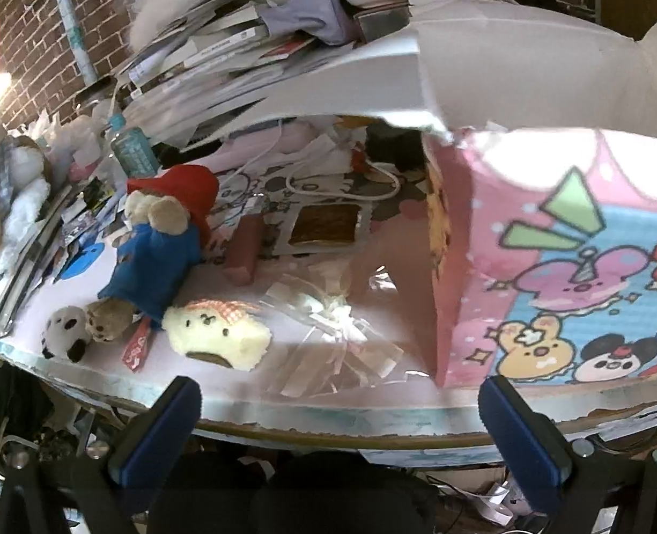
- Can you see whether point column 154, row 308 or point column 545, row 247 is farther from the camera? Reply in plain English.
- Probably point column 154, row 308.
- In the actual world, point column 581, row 301 is how far from point column 529, row 209? Reply in plain English.
- Close to 5.1 cm.
- Pick the farther one: point column 404, row 228 or the bear plush @ column 154, row 251. Reply in plain English. If it isn't there, say unknown.
- Point column 404, row 228 lies farther out.
